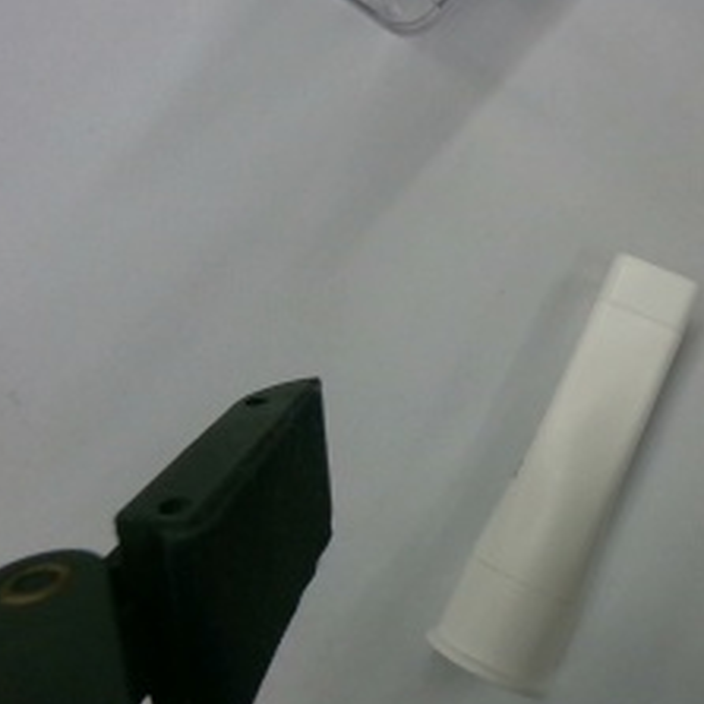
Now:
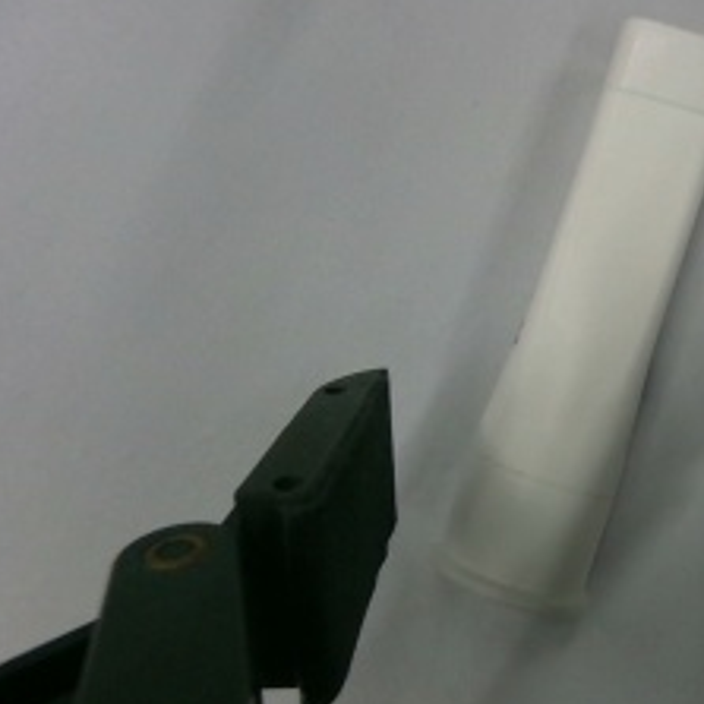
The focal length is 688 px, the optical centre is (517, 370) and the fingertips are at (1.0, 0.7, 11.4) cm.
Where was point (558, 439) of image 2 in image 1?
[542, 554]
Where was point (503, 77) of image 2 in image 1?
[523, 275]
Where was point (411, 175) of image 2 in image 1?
[443, 338]
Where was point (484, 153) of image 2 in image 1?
[502, 328]
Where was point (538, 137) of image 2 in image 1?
[545, 322]
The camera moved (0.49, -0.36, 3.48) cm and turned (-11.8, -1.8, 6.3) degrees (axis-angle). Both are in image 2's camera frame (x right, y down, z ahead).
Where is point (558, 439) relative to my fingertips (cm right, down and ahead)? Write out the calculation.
In image 1: (542, 554)
Lens distortion: small
With the camera's turn undone = (542, 554) rotated by (11.8, 1.8, -6.3) degrees = (574, 404)
Disparity in y = 404 - 439 = -35 px
Pixels from centre = 404 - 370 = 34 px
Depth = (focal length * move down - pixels from centre * move ahead) / disparity = (688 * (-0.36) - 34 * 3.48) / (-35) = (-247.68 - 118.32) / (-35) = -366 / (-35) = 10.5 cm
Right of the camera = (x - centre x) * depth / focal length = (558 - 517) * 10.5 / 688 = 0.6 cm
Down from the camera = (y - centre y) * depth / focal length = (439 - 370) * 10.5 / 688 = 1.1 cm
Offset = (right, down, depth) - fingertips = (0.6, 1.1, 10.5) - (1.0, 0.7, 11.4) = (-0.4, 0.4, -0.9) cm
If I closed now, would that point be between the fingertips? yes
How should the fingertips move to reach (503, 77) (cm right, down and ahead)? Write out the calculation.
In image 1: (523, 275)
Lens distortion: small
With the camera's turn undone = (523, 275) rotated by (11.8, 1.8, -6.3) degrees = (526, 123)
Disparity in y = 123 - 77 = 46 px
Pixels from centre = 123 - 370 = -247 px
Depth = (focal length * move down - pixels from centre * move ahead) / disparity = (688 * (-0.36) - (-247) * 3.48) / 46 = (-247.68 - (-859.56)) / 46 = 611.88 / 46 = 13.3 cm
Right of the camera = (x - centre x) * depth / focal length = (503 - 517) * 13.3 / 688 = -0.3 cm
Down from the camera = (y - centre y) * depth / focal length = (77 - 370) * 13.3 / 688 = -5.7 cm
Offset = (right, down, depth) - fingertips = (-0.3, -5.7, 13.3) - (1.0, 0.7, 11.4) = (-1.3, -6.4, 1.9) cm
If I closed now, would that point be between the fingertips? no
